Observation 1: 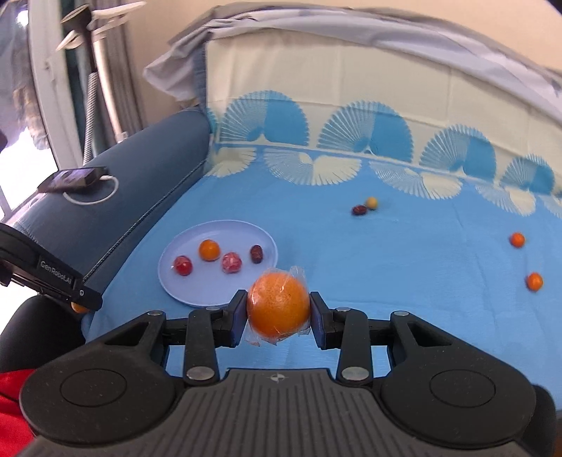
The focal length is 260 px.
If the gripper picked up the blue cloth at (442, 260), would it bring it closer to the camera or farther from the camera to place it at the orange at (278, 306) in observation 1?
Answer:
closer
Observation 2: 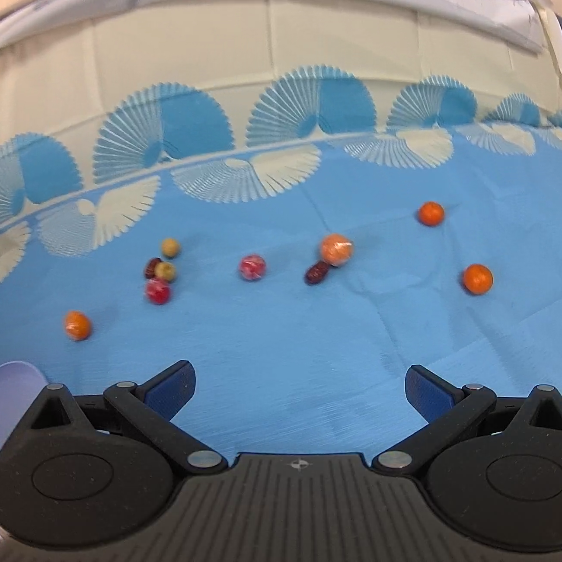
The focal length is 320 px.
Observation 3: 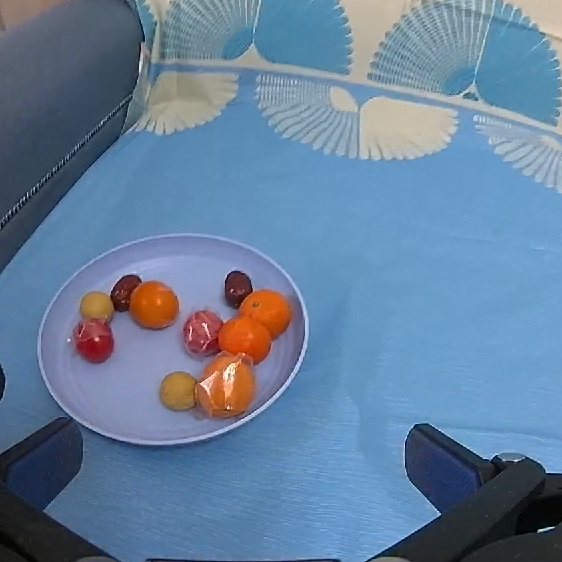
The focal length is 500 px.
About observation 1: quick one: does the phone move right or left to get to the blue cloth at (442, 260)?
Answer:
right
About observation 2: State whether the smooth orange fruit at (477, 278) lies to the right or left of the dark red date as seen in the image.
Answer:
right
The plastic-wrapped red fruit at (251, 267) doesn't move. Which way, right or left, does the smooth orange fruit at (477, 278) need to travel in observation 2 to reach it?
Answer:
left
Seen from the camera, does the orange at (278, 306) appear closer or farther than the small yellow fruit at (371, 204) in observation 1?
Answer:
closer
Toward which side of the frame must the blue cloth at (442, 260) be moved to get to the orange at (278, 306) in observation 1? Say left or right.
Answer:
left
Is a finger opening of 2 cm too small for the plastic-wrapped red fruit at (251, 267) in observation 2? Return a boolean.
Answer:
True
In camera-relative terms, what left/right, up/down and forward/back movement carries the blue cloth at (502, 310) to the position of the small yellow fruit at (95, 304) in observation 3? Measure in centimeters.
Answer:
34.0 to the left / 0.5 up / 0.6 back
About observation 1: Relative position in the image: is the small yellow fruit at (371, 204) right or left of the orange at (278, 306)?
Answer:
right
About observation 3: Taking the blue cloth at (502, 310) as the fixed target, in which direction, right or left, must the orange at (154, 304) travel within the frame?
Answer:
right
